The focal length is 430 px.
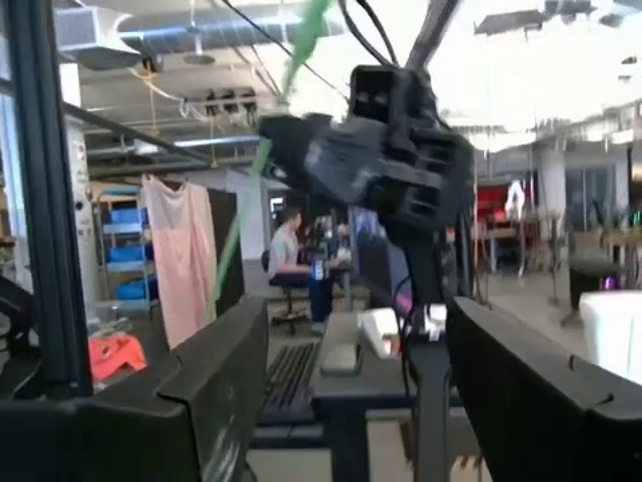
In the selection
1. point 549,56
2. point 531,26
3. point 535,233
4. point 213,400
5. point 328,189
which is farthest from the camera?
point 535,233

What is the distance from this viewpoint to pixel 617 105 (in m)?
4.34

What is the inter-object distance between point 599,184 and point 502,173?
955mm

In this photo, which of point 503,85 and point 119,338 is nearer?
point 119,338

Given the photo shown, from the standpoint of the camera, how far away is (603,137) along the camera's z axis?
4399 millimetres

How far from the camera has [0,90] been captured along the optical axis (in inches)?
121.11

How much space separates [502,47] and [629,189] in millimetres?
1946

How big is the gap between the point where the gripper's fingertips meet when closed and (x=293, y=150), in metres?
0.17

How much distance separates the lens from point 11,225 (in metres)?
3.57

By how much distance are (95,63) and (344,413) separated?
368.1 cm

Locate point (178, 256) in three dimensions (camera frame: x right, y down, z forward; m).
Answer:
(-1.382, 0.149, 4.168)

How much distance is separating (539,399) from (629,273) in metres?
5.28

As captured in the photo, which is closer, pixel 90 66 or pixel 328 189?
pixel 328 189

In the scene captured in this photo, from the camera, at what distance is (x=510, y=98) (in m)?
4.36

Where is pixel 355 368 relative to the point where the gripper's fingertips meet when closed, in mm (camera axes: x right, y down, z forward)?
(61, 248, 791)

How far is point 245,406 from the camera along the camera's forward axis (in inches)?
3.30

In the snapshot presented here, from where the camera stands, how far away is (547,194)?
181.54 inches

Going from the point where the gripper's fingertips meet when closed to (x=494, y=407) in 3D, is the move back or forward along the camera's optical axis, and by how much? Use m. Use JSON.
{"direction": "back", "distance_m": 0.028}

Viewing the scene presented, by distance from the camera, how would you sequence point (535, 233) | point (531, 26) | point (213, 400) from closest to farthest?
point (213, 400) < point (531, 26) < point (535, 233)

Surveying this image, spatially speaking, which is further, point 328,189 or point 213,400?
point 328,189

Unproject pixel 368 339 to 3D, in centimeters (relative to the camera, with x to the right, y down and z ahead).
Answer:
(11.7, 24.3, 106.7)

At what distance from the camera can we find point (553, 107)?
4400 mm

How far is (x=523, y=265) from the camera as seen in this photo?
479.4 centimetres

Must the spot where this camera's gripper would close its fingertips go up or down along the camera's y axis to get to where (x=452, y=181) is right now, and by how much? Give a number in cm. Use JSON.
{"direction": "up", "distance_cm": 5.8}

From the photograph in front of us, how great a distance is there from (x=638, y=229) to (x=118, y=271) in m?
5.49

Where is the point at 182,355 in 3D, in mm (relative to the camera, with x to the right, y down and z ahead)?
(-23, 19, 72)

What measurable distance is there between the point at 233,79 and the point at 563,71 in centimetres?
339.7
